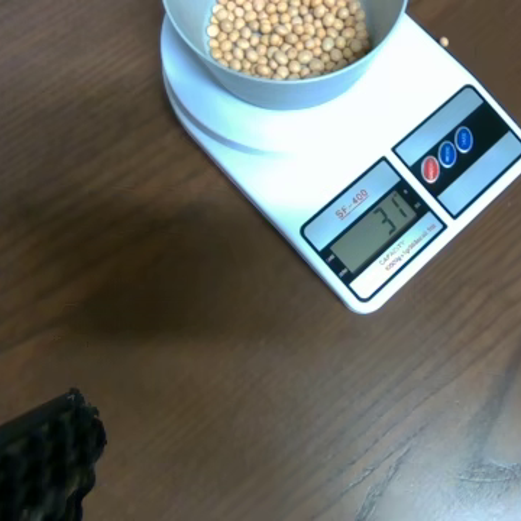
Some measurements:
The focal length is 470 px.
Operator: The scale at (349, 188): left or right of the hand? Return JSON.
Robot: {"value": "right"}
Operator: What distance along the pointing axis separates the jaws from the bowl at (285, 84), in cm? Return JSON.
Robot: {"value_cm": 15.8}
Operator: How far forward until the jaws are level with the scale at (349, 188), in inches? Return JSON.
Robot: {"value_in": 7.4}
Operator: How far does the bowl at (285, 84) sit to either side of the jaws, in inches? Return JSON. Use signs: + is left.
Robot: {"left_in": 0.7}
